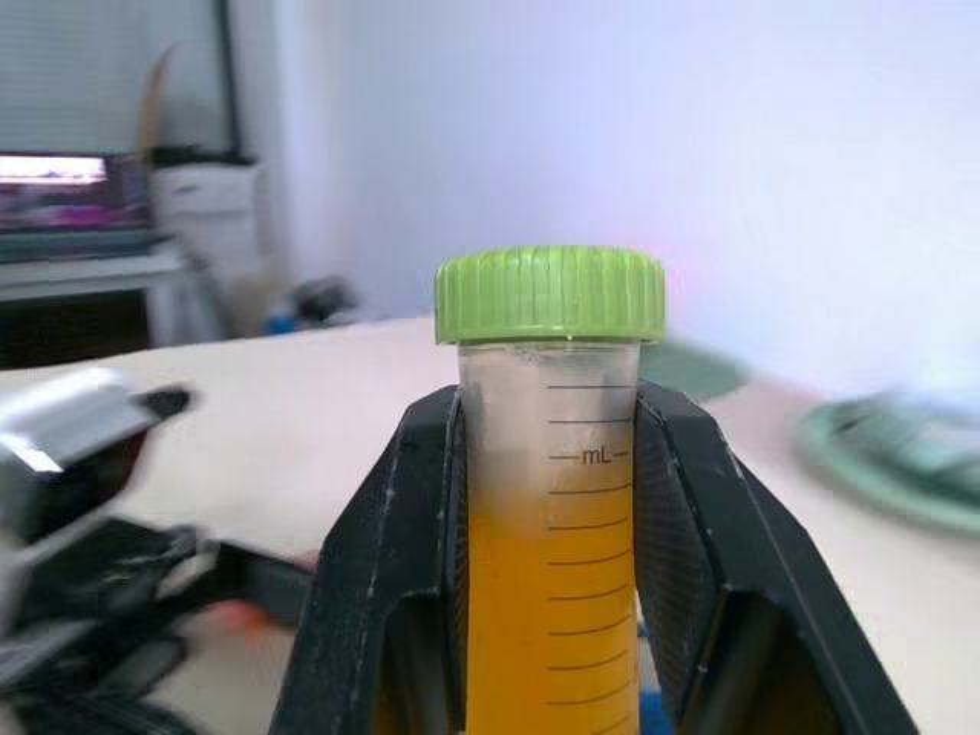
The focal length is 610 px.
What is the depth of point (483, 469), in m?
0.090
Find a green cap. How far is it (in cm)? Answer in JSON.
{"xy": [556, 291], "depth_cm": 8.2}
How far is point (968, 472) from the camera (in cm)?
40.7
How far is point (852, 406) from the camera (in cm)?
50.3
